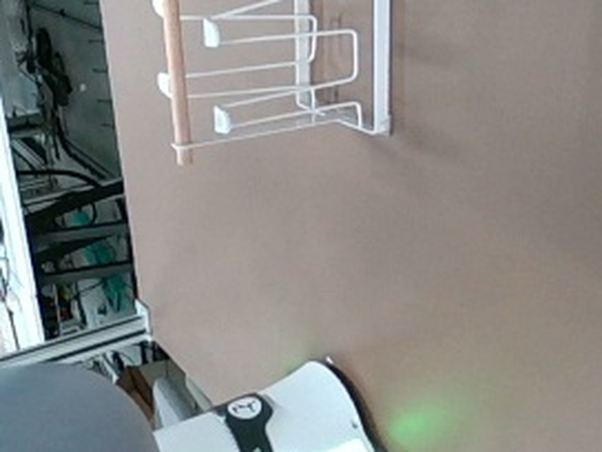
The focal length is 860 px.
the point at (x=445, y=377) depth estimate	83.7 cm
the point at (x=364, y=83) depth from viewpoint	83.6 cm
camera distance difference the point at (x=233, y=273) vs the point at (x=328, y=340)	20.8 cm
